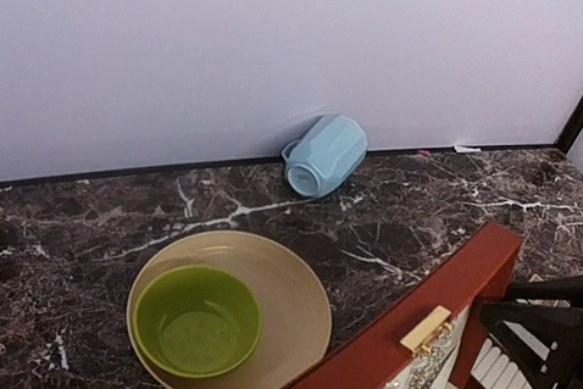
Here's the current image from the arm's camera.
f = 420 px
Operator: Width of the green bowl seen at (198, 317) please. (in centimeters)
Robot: 11.3 centimeters, roughly.
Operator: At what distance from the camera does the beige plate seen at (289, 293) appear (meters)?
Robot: I'd estimate 0.432 meters.
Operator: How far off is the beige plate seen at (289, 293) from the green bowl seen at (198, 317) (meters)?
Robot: My estimate is 0.100 meters.
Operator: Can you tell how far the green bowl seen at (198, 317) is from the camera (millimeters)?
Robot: It's about 391 millimeters away.
